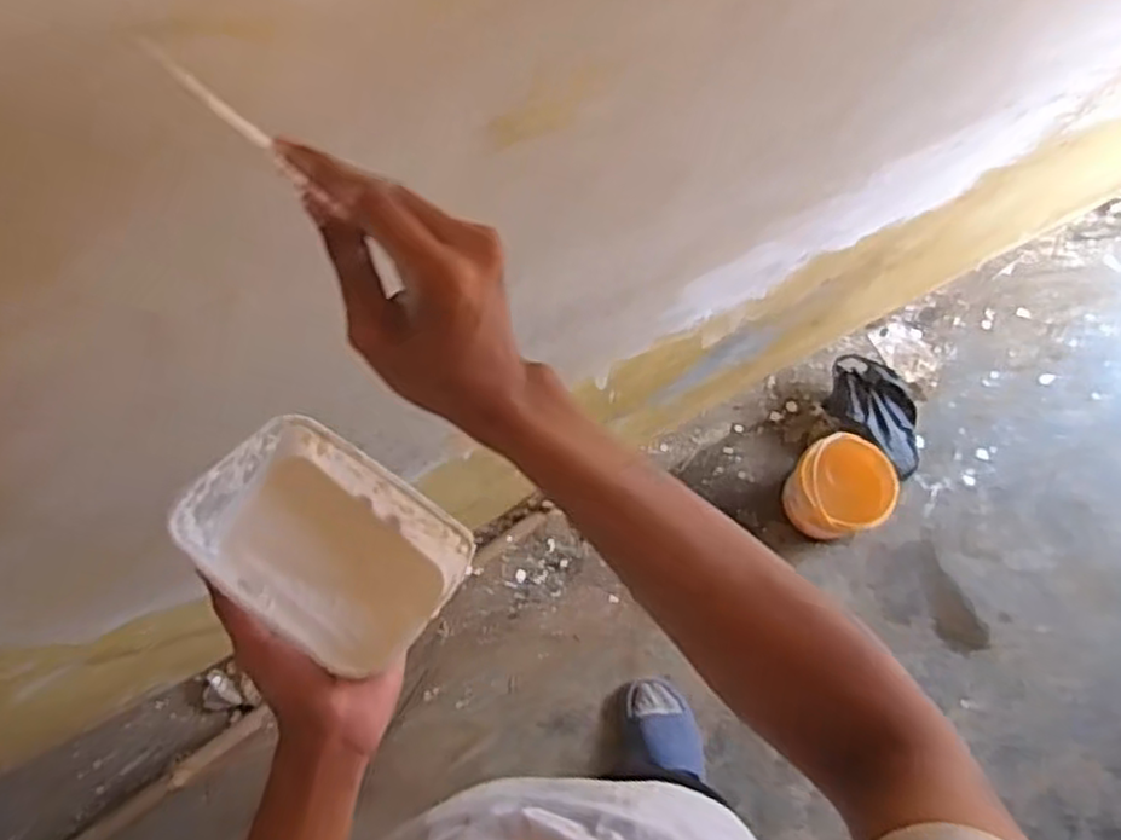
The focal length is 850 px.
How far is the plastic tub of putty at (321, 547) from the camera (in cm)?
54.4
